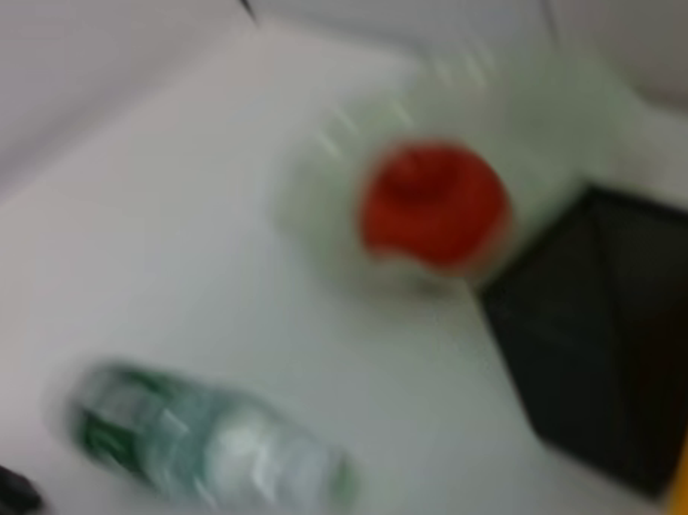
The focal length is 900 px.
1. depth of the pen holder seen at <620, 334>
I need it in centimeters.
31.6 centimeters
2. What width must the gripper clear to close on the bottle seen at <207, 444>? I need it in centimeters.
5.9 centimeters
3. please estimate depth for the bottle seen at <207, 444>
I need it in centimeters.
41.1 centimeters
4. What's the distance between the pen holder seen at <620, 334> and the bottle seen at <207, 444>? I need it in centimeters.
19.8 centimeters
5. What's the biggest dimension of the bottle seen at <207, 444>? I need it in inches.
5.8 inches
